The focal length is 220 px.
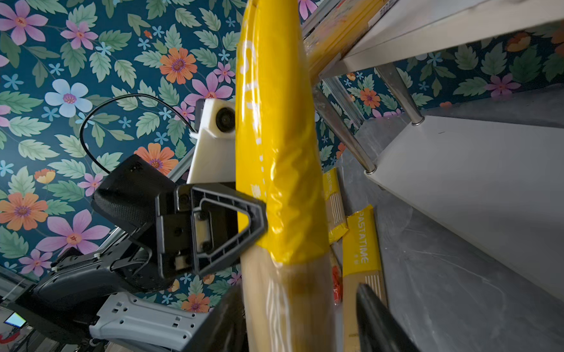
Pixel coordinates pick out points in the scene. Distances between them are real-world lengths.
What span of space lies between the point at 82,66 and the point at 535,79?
1.06 meters

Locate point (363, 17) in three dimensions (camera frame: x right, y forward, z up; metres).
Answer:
(0.078, 0.199, 0.143)

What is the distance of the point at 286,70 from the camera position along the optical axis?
0.287ft

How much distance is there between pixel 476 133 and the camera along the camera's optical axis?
371 mm

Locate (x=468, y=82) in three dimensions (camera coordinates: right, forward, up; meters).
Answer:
(0.471, 0.506, 0.223)

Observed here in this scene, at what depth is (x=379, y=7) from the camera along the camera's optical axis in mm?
197

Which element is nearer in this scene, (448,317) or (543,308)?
(543,308)

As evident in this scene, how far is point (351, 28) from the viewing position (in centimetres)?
20.1

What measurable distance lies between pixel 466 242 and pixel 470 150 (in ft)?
0.49

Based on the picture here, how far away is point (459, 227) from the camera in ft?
0.98

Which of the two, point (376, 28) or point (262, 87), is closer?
point (262, 87)

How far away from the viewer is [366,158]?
506mm

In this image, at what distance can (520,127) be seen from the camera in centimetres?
31.8

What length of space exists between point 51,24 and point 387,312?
0.86 metres

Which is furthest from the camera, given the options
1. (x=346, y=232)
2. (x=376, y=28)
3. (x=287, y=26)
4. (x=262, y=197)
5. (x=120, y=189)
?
(x=346, y=232)

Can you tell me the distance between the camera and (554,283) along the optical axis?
20.2 centimetres

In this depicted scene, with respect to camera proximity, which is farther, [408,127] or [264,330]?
[408,127]

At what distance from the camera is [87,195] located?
2.017ft

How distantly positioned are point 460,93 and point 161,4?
0.86 meters

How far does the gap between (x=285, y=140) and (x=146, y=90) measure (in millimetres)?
704

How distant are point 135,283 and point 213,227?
0.20m

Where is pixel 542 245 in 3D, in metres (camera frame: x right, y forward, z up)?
(0.294, 0.223, -0.075)

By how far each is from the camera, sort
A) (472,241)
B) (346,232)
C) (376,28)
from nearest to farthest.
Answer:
1. (376,28)
2. (472,241)
3. (346,232)
